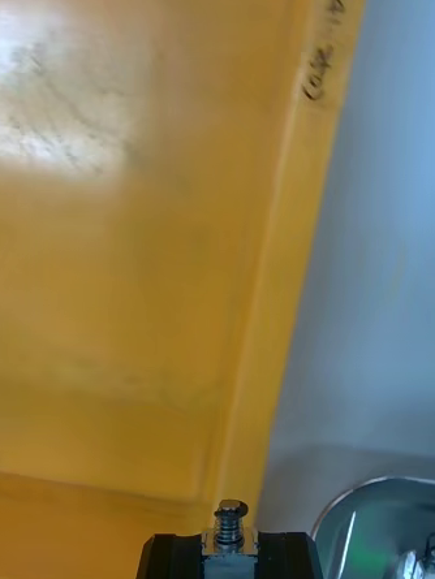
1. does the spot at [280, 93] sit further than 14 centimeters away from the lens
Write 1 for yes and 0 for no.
1
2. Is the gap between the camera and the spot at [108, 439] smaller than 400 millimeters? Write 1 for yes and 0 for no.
1
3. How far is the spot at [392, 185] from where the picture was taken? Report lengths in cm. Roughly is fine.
23 centimeters
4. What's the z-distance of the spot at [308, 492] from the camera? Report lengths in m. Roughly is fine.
0.26 meters
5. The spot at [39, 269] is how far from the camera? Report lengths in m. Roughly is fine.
0.24 meters
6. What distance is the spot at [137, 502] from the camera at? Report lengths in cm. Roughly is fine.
26 centimeters
